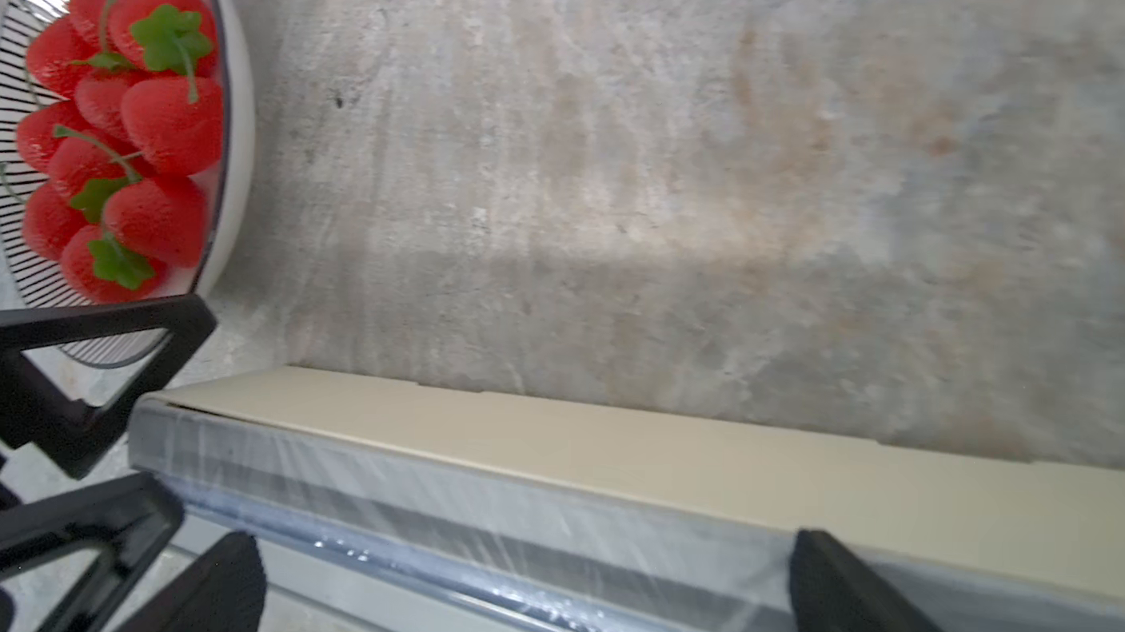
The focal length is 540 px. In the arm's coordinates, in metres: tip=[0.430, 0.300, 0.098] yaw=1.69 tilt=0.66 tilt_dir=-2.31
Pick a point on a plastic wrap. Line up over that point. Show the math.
Plastic wrap: pixel (651, 585)
Where the gripper would land: (589, 507)
Error right in the picture ≈ 0.014 m
Error up in the picture ≈ -0.012 m
Picture right, in the arm's axes = (cos(yaw), sin(yaw)) = (cos(1.69), sin(1.69)) = (-0.119, 0.993)
Picture up, in the arm's axes = (-sin(yaw), cos(yaw)) = (-0.993, -0.119)
Move = error right * picture right + error up * picture up = 0.014 * (-0.119, 0.993) + (-0.012) * (-0.993, -0.119) = (0.010, 0.015) m
Target = tip + move = (0.430, 0.300) + (0.010, 0.015) = (0.440, 0.315) m
Distance to move = sqrt(0.010^2 + 0.015^2) = 0.018 m
Already lined up (within 0.02 m)? 0.018 < 0.02, so yes
